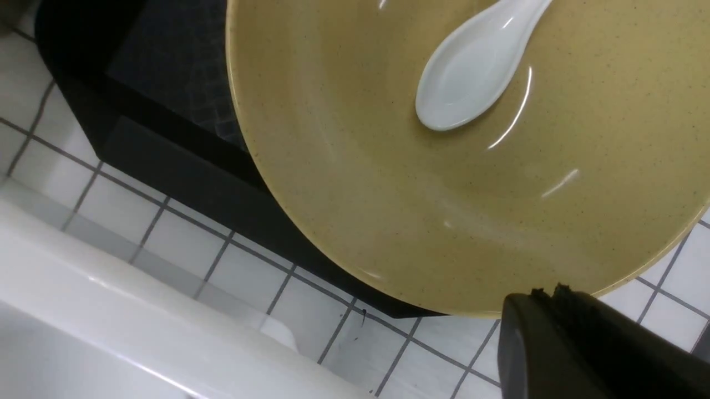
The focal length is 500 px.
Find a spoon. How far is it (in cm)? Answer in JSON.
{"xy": [466, 89], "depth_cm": 25.3}
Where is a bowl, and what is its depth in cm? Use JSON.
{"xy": [388, 182], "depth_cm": 24.5}
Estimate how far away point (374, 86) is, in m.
0.252
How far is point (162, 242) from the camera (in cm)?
26.3
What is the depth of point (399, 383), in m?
0.270
